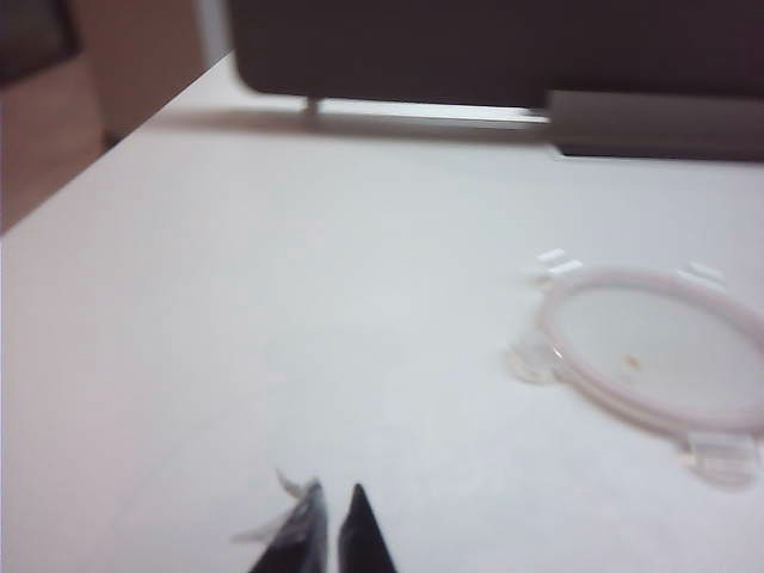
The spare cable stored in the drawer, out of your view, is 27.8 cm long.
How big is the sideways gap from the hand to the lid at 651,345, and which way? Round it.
Right 17 centimetres
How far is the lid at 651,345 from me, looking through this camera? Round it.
35 centimetres
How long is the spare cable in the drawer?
27.8 cm
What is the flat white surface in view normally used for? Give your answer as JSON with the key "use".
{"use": "holding or working on things placed on top of it"}
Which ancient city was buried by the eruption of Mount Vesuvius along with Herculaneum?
Pompeii was buried along with Herculaneum in AD 79.
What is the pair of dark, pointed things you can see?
Gripper finger tips
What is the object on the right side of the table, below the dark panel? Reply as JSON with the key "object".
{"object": "clear plastic lid with a pale pink rim and clip tabs"}
